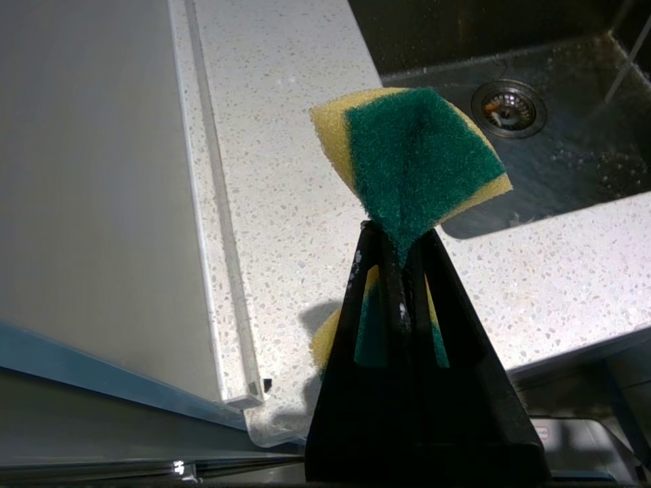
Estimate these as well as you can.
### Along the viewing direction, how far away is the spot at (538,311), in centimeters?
29.5 cm from the camera.

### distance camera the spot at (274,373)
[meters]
That's 0.296 m.

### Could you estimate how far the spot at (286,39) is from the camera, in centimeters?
42.9 cm from the camera.

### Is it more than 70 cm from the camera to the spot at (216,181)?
no

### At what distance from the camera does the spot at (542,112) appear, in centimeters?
Depth: 62.0 cm.

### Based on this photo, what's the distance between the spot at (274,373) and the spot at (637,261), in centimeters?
Just about 27.3 cm.

